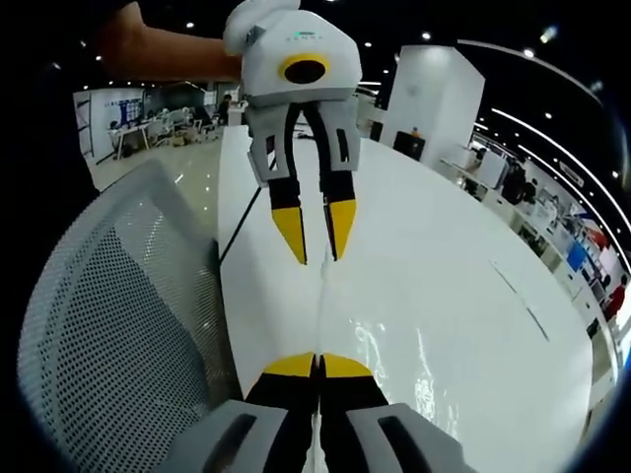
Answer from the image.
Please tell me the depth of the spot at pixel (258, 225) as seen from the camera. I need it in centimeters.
Roughly 34.1 centimeters.
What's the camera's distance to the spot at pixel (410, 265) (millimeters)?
Roughly 327 millimeters.
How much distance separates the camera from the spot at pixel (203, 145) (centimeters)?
Roughly 352.1 centimeters.
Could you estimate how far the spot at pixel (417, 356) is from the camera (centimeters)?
Roughly 20.2 centimeters.
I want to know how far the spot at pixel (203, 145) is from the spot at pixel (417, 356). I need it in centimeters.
Roughly 478.9 centimeters.
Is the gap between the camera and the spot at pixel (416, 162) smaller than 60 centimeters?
Nope.
